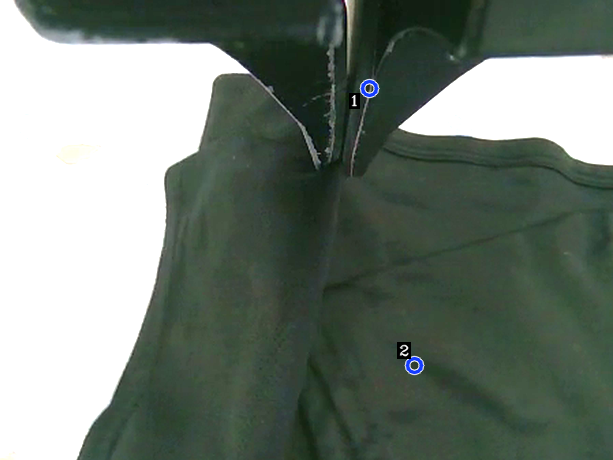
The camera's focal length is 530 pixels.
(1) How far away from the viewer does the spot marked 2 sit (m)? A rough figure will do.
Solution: 0.20 m
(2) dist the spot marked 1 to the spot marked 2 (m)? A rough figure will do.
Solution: 0.14 m
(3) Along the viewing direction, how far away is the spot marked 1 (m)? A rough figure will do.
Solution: 0.09 m
